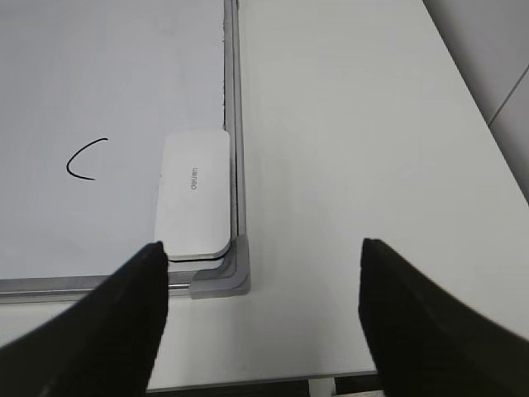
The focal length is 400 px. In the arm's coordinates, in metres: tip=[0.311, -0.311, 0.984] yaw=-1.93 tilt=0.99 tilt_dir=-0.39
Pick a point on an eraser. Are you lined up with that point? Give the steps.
Eraser: pixel (194, 194)
Where the gripper would land if lowered vertically: (247, 372)
Gap right in the image ≈ -0.046 m
Gap up in the image ≈ 0.132 m
Image right, in the arm's axes = (cos(yaw), sin(yaw)) = (cos(-1.93), sin(-1.93)) = (-0.352, -0.936)
Image up, in the arm's axes = (-sin(yaw), cos(yaw)) = (0.936, -0.352)
Move = gap right * image right + gap up * image up = -0.046 * (-0.352, -0.936) + 0.132 * (0.936, -0.352) = (0.140, -0.003) m
Target = tip + move = (0.311, -0.311) + (0.140, -0.003) = (0.451, -0.314) m
Length of the move = sqrt(0.140^2 + (-0.003)^2) = 0.140 m
Lined up (within 0.02 m)? 0.140 >= 0.02, so no
